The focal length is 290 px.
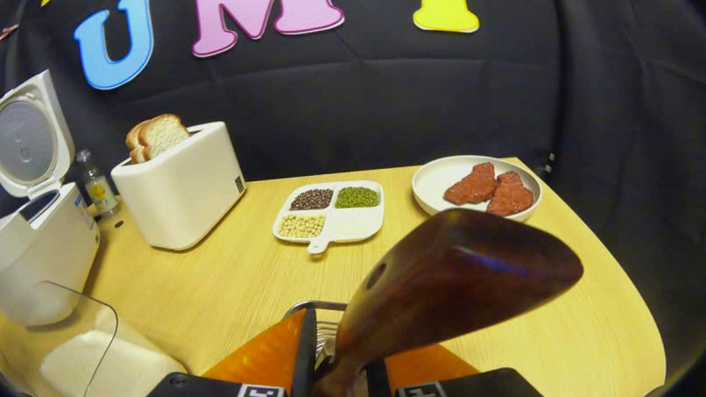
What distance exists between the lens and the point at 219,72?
52.7 cm

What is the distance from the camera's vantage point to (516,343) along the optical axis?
7.37 inches

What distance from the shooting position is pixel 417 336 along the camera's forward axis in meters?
0.064

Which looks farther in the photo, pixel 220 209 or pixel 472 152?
pixel 472 152

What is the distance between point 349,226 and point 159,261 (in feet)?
0.994

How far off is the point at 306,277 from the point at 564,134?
73.3 centimetres

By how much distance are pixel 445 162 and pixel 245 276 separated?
14.40 inches

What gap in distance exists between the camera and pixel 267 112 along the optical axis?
585mm

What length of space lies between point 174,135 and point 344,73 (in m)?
0.365

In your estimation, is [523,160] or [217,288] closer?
[217,288]

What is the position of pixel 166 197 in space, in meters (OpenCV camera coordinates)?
(-0.257, 0.001, 0.331)

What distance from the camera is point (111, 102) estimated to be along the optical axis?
0.532 meters

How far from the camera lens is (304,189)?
1.554 ft

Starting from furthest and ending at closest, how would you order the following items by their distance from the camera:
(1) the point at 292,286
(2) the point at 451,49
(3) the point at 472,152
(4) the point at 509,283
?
(3) the point at 472,152 > (2) the point at 451,49 > (1) the point at 292,286 > (4) the point at 509,283

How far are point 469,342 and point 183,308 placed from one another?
31.1 centimetres

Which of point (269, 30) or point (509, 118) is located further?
point (509, 118)

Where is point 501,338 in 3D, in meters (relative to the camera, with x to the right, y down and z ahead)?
(0.133, 0.141, 0.197)

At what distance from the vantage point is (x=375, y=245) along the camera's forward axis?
1.127ft

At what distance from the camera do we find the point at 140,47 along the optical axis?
0.461 metres

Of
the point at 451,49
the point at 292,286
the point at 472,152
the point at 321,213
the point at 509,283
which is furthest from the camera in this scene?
the point at 472,152

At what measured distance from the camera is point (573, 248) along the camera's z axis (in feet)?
0.860

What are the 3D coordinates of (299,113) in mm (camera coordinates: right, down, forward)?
(-115, -211, 588)

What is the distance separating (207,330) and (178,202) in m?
0.208
